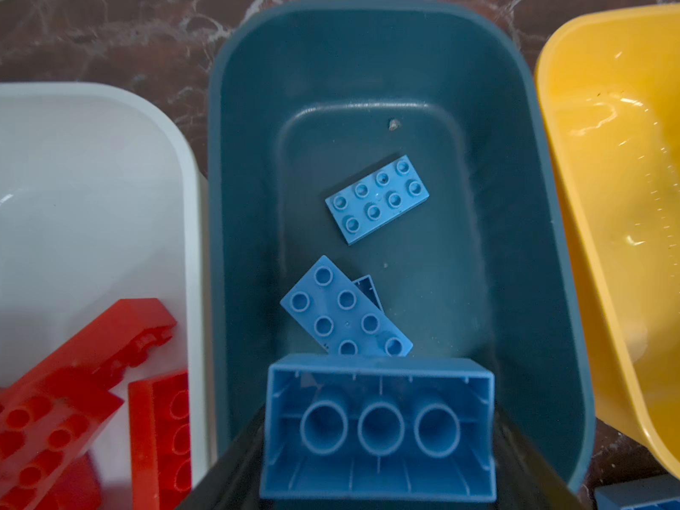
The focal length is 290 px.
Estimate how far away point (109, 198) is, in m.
0.18
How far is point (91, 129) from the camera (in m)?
0.14
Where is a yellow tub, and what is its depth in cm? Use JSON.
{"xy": [664, 96], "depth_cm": 21.9}
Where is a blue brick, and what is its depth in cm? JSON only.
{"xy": [341, 438], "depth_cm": 6.9}
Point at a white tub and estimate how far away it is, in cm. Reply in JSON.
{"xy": [92, 185], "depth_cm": 17.5}
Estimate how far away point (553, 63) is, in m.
0.17
